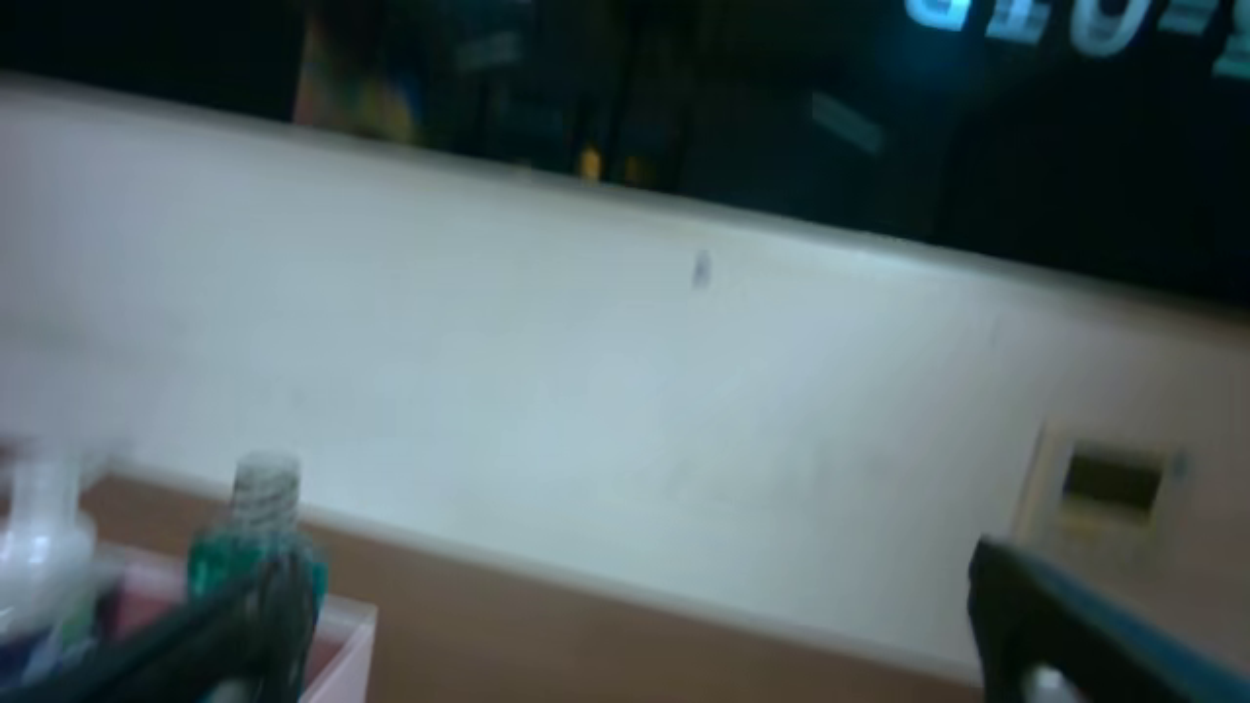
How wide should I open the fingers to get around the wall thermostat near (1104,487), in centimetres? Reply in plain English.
Width-wise, the wall thermostat near (1104,487) comes in at 13 centimetres.
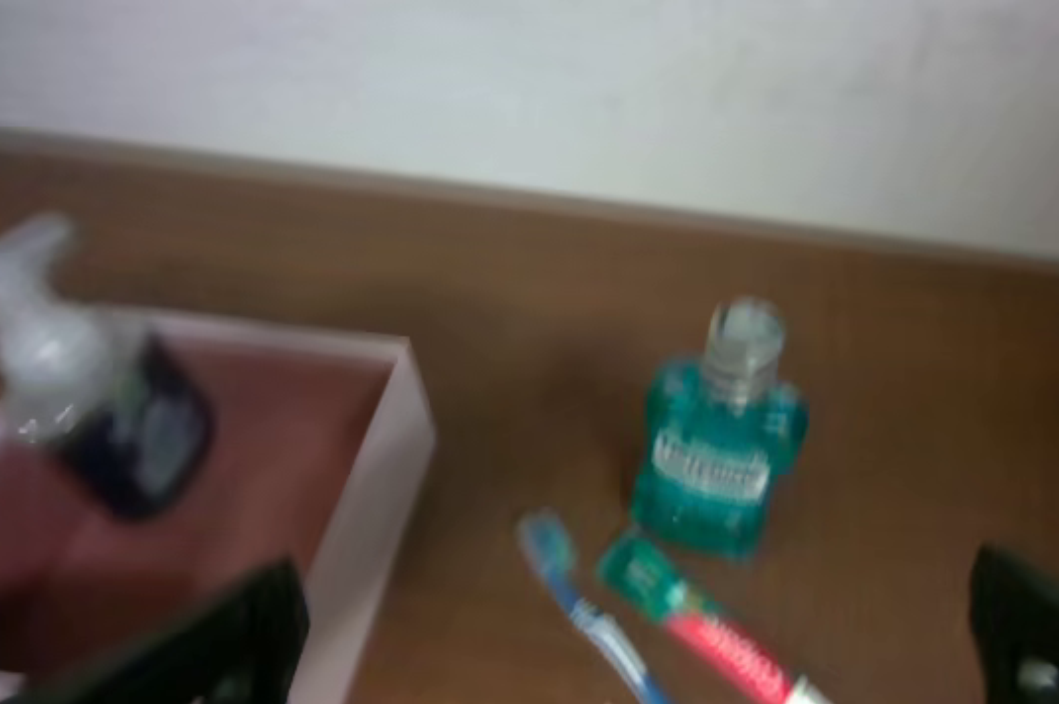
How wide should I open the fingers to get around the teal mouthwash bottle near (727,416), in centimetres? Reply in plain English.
Width-wise, the teal mouthwash bottle near (727,416) comes in at 7 centimetres.
